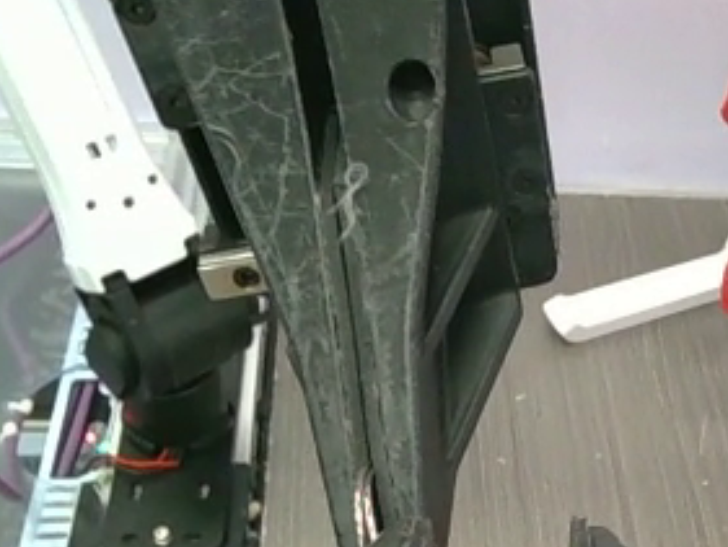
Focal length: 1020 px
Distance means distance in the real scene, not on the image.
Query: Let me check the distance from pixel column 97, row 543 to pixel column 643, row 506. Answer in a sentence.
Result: The direct distance between pixel column 97, row 543 and pixel column 643, row 506 works out to 33.4 centimeters.
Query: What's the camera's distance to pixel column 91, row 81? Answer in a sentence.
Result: The camera is separated from pixel column 91, row 81 by 53.5 centimeters.
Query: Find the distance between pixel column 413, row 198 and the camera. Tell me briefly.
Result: Pixel column 413, row 198 sits 16.7 centimeters from the camera.
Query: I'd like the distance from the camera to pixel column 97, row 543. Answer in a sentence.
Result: The distance between the lens and pixel column 97, row 543 is 60.4 centimeters.
